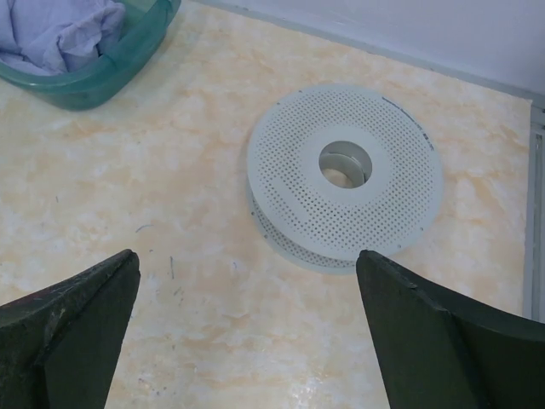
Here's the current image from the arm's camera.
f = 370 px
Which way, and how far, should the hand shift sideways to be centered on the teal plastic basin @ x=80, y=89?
left by 18 cm
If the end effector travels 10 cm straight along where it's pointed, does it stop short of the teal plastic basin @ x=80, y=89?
yep
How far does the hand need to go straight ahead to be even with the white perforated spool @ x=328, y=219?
13 cm
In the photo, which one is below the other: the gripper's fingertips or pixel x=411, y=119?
the gripper's fingertips
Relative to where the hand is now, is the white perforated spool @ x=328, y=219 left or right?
right
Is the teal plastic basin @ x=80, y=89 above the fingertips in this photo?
yep
